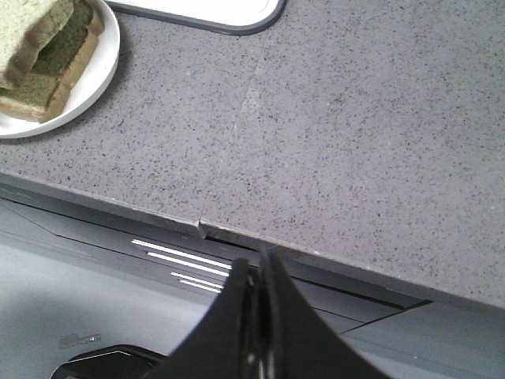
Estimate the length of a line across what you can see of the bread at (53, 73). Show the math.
True span ≈ 12.4 cm
Edge pixels: (17, 117), (100, 19)
Span in pixels = √((100 - 17)² + (117 - 19)²) = 128 px
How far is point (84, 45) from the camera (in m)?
0.369
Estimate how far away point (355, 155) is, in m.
0.331
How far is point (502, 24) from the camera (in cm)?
38.3
